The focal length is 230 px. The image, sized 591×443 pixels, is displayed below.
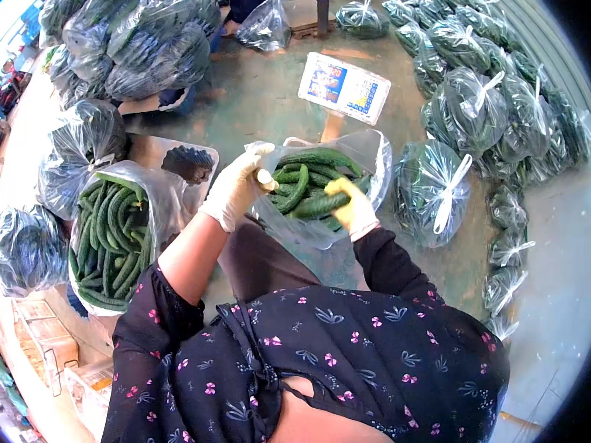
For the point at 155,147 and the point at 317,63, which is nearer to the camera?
the point at 317,63

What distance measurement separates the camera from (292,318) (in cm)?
21.8

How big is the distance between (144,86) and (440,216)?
1.23m

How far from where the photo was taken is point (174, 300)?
9.58 inches

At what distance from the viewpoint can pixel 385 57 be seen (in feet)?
3.21

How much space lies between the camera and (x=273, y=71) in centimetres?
96.0

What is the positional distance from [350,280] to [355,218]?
1.549 feet

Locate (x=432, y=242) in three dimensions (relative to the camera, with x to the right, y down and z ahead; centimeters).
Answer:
(46.3, 7.1, 65.9)

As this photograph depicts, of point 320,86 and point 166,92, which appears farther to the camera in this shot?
point 166,92

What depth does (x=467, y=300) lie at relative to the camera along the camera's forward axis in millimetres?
864

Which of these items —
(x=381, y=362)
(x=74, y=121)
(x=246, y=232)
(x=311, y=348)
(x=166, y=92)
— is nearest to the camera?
(x=381, y=362)

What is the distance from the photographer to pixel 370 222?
43.5 cm

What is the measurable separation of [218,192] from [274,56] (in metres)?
1.05

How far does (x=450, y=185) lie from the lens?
574 mm

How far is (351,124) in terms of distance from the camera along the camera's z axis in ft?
3.00

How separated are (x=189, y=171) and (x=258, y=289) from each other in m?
0.69

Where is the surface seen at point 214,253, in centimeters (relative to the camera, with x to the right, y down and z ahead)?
(-11.8, 4.8, 31.7)

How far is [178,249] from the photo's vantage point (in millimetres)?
266

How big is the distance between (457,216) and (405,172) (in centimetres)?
23.9

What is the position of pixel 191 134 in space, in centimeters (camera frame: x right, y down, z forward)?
(-49.8, -42.5, 95.3)

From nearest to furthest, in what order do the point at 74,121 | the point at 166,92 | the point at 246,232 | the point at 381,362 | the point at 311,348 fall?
1. the point at 381,362
2. the point at 311,348
3. the point at 246,232
4. the point at 74,121
5. the point at 166,92

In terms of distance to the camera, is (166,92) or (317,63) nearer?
(317,63)

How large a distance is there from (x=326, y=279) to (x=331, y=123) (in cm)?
58.8
